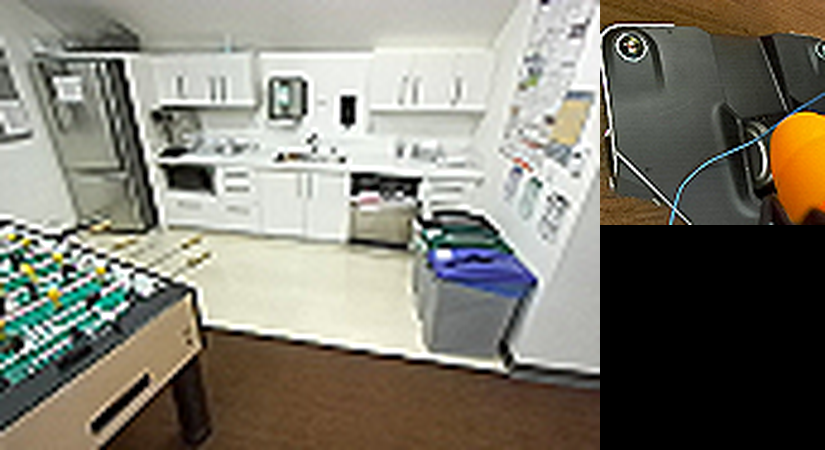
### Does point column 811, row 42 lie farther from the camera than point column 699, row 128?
Yes

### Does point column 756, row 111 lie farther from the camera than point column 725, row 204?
Yes

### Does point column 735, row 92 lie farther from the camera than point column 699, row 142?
Yes

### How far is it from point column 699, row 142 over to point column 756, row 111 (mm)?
Around 184 mm

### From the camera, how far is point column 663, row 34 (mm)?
Around 475 mm

